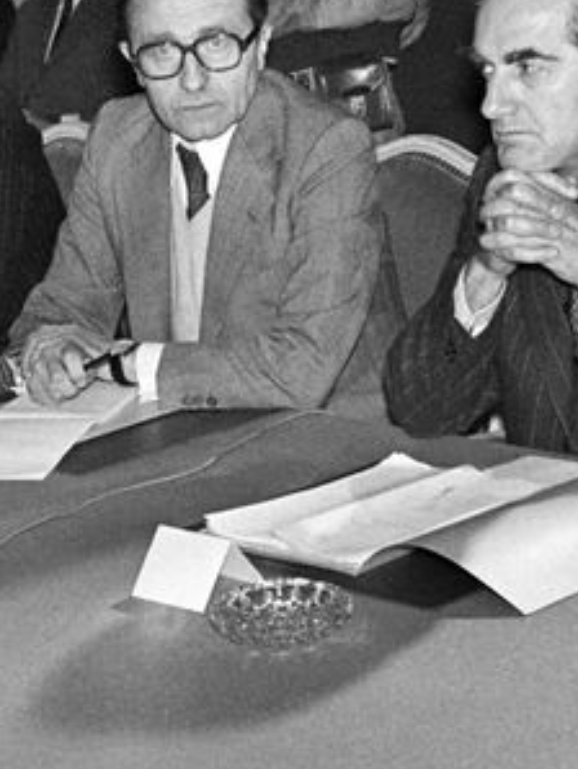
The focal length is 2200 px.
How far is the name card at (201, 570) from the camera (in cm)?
203.7
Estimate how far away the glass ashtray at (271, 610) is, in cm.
194.6
